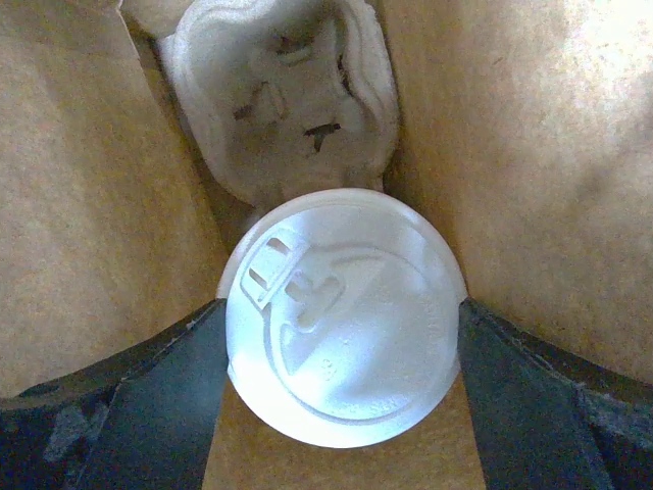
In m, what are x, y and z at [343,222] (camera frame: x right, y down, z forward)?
(0.005, -0.007, 0.133)

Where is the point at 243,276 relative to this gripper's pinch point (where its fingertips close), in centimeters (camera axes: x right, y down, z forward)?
(-3.1, -1.1, -1.3)

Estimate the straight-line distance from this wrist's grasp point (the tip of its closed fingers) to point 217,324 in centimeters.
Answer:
4.2

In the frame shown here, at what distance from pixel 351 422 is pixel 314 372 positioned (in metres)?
0.018

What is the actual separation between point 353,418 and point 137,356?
0.211ft

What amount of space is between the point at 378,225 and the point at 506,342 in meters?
0.050

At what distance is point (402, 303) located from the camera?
0.134 meters

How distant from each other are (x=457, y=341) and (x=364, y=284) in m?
0.033

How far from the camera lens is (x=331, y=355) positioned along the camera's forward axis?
133 millimetres

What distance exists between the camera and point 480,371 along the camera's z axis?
110mm

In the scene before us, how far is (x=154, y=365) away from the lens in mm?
91

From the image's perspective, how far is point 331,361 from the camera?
134 millimetres

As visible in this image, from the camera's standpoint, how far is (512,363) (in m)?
0.093

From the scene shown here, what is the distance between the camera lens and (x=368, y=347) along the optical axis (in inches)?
5.23

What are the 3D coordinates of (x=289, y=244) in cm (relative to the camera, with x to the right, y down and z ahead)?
(-1.1, 0.0, 13.4)

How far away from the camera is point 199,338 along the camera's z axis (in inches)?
4.62

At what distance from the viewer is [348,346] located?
0.134m

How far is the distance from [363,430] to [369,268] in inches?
1.87

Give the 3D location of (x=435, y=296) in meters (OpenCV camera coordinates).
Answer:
(0.033, 0.016, 0.134)
